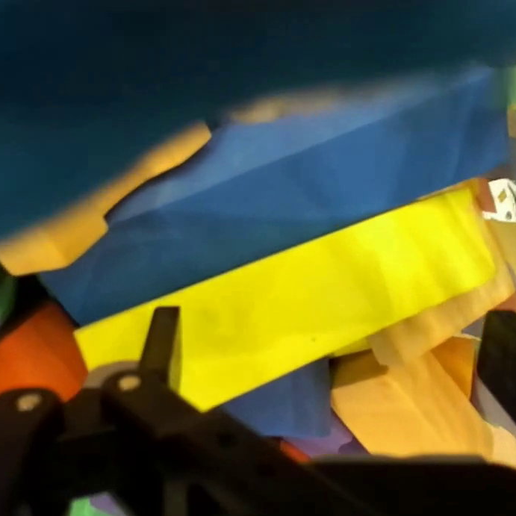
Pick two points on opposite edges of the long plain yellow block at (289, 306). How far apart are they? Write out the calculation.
Actual size ≈ 3.7 cm
Endpoints: (270, 256), (310, 361)
Size in pixels = √((310 − 270)² + (361 − 256)²) = 112 px
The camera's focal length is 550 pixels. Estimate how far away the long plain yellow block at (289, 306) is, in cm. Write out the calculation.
Depth = focal length × actual size / size in pixels = 550 × 3.7 / 112 = 18.2 cm
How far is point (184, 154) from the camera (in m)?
0.19
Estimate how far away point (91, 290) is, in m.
0.20
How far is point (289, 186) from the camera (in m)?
0.19
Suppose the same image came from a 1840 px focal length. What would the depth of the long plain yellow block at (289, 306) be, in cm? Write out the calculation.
Depth = focal length × actual size / size in pixels = 1840 × 3.7 / 112 = 60.8 cm
